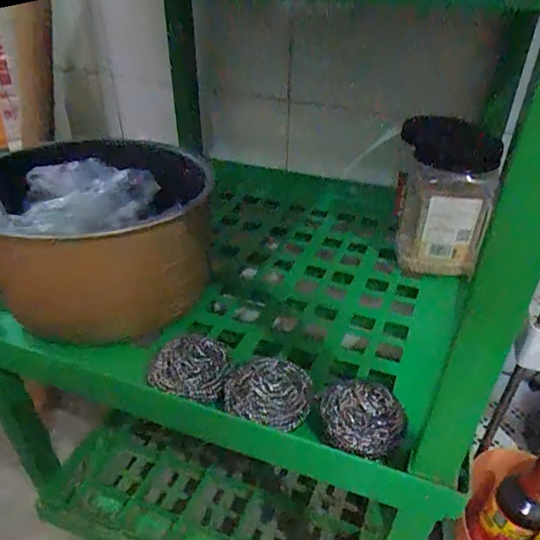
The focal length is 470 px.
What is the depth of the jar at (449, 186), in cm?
54.7
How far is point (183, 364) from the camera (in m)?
0.381
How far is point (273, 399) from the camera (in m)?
0.353
